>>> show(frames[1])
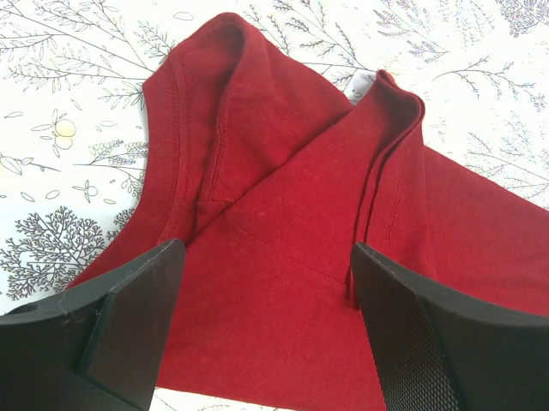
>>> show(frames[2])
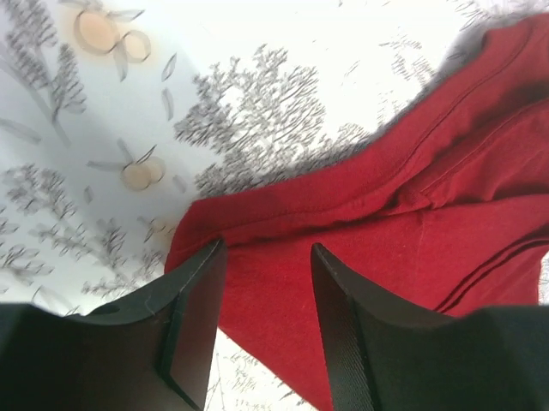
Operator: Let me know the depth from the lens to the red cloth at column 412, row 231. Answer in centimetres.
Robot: It's 17.9 cm away.
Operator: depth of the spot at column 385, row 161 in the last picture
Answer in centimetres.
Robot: 15.5 cm.
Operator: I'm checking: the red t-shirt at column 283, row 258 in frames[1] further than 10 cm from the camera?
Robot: yes
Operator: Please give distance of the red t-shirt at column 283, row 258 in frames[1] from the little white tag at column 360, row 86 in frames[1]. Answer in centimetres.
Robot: I get 13.1 cm.
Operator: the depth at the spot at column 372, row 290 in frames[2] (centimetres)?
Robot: I'd say 9.0 cm.
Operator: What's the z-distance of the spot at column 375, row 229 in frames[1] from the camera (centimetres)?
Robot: Approximately 23.8 cm.
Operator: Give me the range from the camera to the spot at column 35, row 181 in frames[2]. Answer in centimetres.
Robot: I'd estimate 11.1 cm.
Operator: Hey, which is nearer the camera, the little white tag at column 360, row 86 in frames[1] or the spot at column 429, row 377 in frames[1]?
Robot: The spot at column 429, row 377 in frames[1], I think.
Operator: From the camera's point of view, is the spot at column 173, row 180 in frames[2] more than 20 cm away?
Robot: no
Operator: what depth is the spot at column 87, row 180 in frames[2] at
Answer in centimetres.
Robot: 11.6 cm or so.
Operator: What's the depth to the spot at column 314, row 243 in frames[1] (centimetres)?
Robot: Its depth is about 22.6 cm.
